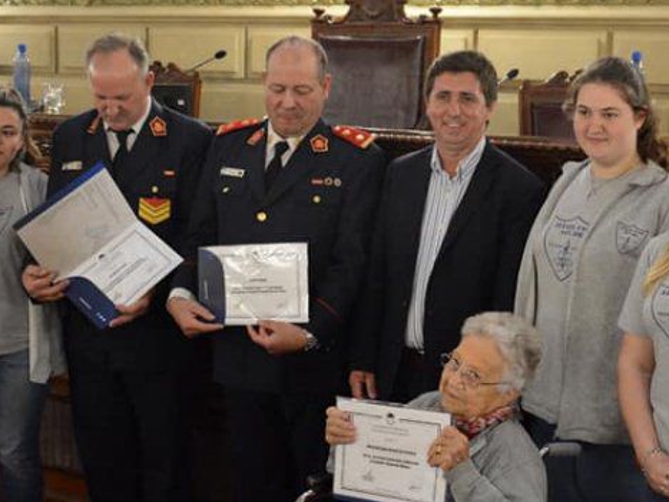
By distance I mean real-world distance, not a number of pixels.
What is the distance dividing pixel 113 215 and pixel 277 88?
539 mm

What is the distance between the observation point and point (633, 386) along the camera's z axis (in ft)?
6.97

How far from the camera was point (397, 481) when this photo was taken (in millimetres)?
2076

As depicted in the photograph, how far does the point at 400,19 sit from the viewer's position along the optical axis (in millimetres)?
5296

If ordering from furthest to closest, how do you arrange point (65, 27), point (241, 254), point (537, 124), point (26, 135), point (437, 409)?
point (65, 27), point (537, 124), point (26, 135), point (241, 254), point (437, 409)

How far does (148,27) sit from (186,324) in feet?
14.6

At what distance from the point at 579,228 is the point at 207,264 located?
895 millimetres

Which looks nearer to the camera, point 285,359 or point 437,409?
point 437,409

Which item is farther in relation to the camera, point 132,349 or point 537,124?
point 537,124

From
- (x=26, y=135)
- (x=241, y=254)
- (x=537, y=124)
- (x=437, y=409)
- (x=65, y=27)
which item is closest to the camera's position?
(x=437, y=409)

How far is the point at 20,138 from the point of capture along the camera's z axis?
3161 millimetres

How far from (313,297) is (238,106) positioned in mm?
4011

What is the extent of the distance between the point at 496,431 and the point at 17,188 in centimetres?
163

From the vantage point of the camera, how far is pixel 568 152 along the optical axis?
2.76 meters

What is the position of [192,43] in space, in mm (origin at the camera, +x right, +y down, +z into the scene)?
(-811, -1189, 6759)

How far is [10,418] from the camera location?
321 centimetres

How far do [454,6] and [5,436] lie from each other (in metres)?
3.51

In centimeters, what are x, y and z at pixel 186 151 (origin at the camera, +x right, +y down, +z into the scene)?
(-38, -25, 301)

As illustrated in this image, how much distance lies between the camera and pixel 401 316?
2.59 metres

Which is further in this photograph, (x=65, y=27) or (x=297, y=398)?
(x=65, y=27)

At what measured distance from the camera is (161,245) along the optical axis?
290 centimetres

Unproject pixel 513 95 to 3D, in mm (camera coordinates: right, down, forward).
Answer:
(892, -775, 5767)

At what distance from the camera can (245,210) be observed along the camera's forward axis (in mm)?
2814
